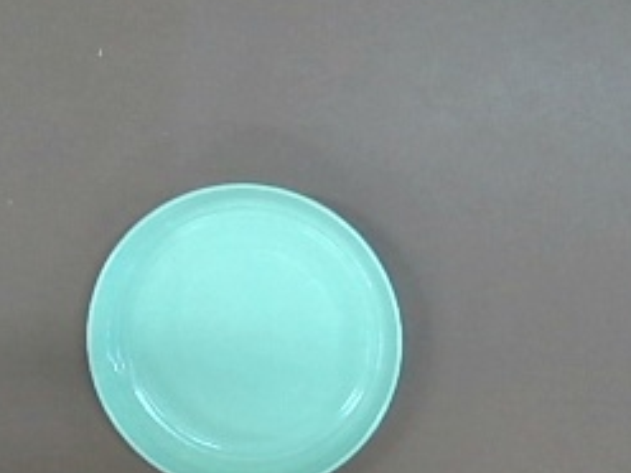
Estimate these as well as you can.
The green plate has a width of 19.7 cm.
The camera is separated from the green plate by 63.8 cm.
